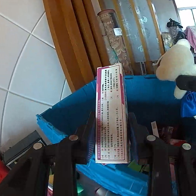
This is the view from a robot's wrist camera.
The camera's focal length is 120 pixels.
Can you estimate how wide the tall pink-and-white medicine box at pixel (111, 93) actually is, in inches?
1.1 inches
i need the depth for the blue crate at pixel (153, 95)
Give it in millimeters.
496 millimeters
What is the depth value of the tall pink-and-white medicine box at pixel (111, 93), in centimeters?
11.2 centimeters
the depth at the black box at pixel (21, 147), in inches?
16.1 inches
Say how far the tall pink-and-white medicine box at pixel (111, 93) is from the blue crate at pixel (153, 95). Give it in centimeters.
42.6 centimeters
